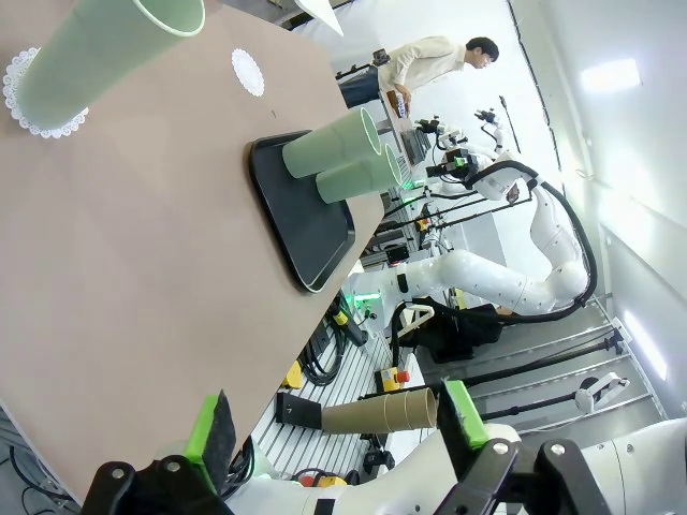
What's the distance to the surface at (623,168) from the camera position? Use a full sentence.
The surface at (623,168) appears at a camera distance of 108.0 inches.

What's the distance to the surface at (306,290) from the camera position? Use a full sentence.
The surface at (306,290) appears at a camera distance of 24.4 inches.

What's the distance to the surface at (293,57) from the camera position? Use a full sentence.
The surface at (293,57) appears at a camera distance of 33.1 inches.

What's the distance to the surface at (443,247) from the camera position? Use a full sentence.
The surface at (443,247) appears at a camera distance of 116.2 inches.

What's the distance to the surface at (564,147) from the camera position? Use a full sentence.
The surface at (564,147) appears at a camera distance of 141.5 inches.

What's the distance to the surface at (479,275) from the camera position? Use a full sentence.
The surface at (479,275) appears at a camera distance of 40.3 inches.

